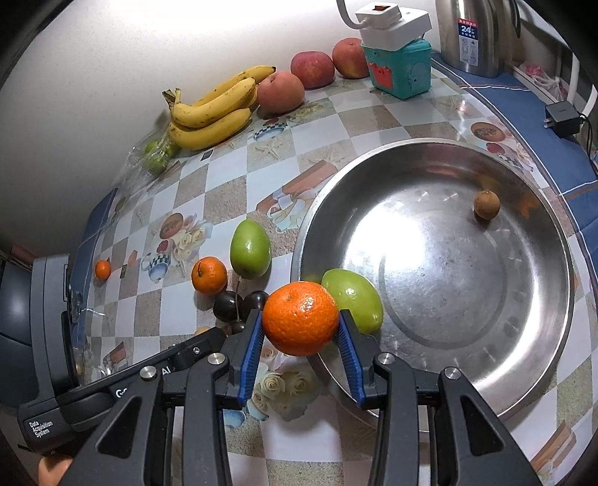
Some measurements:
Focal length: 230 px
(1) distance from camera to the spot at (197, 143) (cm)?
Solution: ~32.8 centimetres.
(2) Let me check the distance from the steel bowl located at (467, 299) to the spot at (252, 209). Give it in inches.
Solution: ~8.8 inches.
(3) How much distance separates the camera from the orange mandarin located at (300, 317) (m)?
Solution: ~0.102 metres.
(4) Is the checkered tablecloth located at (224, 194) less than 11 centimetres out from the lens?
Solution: No.
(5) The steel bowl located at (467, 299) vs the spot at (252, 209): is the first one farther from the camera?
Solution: No.
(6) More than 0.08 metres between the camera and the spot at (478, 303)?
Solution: Yes.
